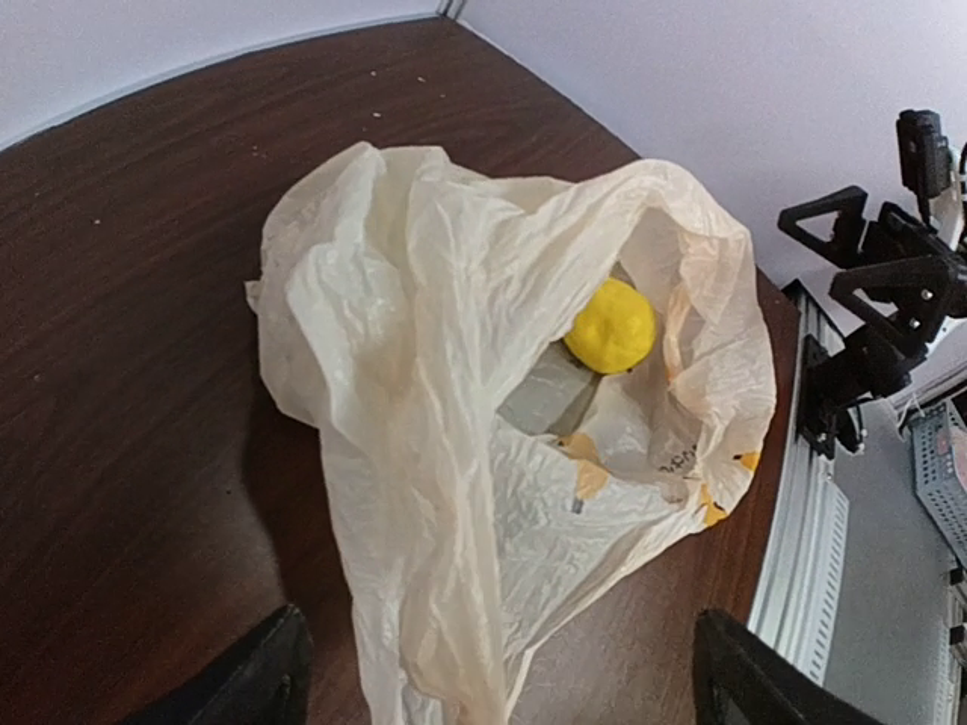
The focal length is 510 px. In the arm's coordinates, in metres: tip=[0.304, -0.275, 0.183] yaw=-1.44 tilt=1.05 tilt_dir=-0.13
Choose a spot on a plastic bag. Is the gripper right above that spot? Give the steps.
Plastic bag: pixel (420, 278)
Going straight down, the gripper lands at: (415, 647)
Offset right in the image ≈ -0.018 m
Offset up in the image ≈ 0.119 m
Image right, in the arm's axes = (cos(yaw), sin(yaw)) = (cos(-1.44), sin(-1.44)) = (0.130, -0.991)
Image up, in the arm's axes = (-sin(yaw), cos(yaw)) = (0.991, 0.130)
Move = offset right × image right + offset up × image up = -0.018 × (0.130, -0.991) + 0.119 × (0.991, 0.130) = (0.116, 0.033) m
Target = tip + move = (0.304, -0.275) + (0.116, 0.033) = (0.420, -0.242) m
Length of the move = √(0.116² + 0.033²) = 0.121 m
Lined up (within 0.02 m)? 0.121 ≥ 0.02, so no
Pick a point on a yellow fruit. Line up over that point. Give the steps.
Yellow fruit: pixel (612, 336)
Going straight down, the gripper lands at: (415, 647)
Offset right in the image ≈ 0.144 m
Offset up in the image ≈ 0.212 m
Image right, in the arm's axes = (cos(yaw), sin(yaw)) = (cos(-1.44), sin(-1.44)) = (0.130, -0.991)
Image up, in the arm's axes = (-sin(yaw), cos(yaw)) = (0.991, 0.130)
Move = offset right × image right + offset up × image up = 0.144 × (0.130, -0.991) + 0.212 × (0.991, 0.130) = (0.229, -0.115) m
Target = tip + move = (0.304, -0.275) + (0.229, -0.115) = (0.533, -0.390) m
Length of the move = √(0.229² + (-0.115)²) = 0.256 m
Lined up before moving (within 0.02 m)? 0.256 ≥ 0.02, so no
